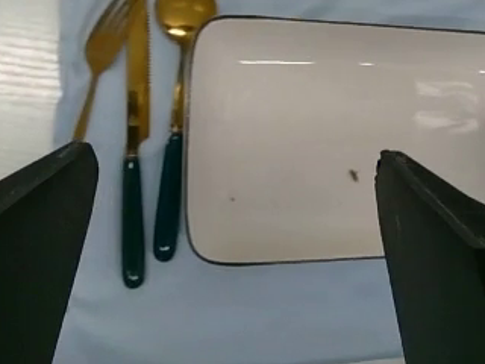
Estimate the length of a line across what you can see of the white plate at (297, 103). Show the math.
Physical size ≈ 15.4 cm
Opposite edges: (359, 25), (359, 257)
Size in pixels = 257 − 25 = 232 px
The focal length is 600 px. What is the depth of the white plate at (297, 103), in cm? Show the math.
Distance from the camera = focal length × physical size / size in pixels = 600 × 15.4 / 232 = 39.8 cm
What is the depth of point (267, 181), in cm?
38.8
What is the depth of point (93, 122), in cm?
36.7
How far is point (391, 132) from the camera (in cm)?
41.3
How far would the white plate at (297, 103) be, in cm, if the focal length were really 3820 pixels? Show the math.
Distance from the camera = focal length × physical size / size in pixels = 3820 × 15.4 / 232 = 253.6 cm
